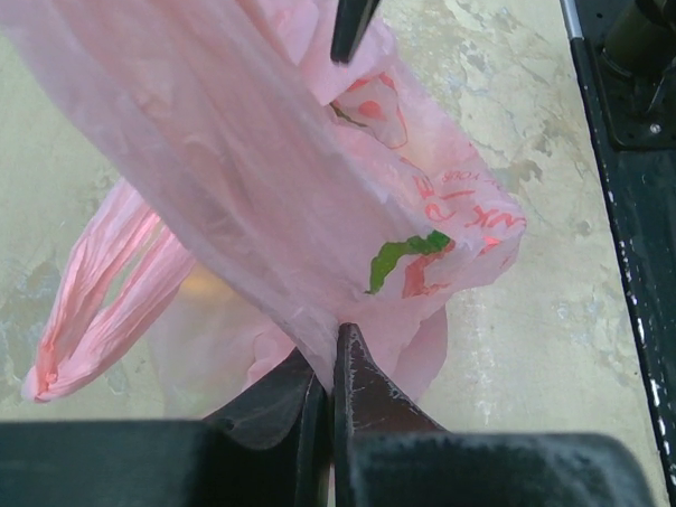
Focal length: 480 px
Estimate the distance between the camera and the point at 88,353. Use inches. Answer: 6 in.
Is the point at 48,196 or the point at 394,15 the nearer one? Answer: The point at 48,196.
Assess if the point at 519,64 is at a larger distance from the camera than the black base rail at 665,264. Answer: Yes.
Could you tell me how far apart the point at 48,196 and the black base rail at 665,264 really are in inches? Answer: 19 in.
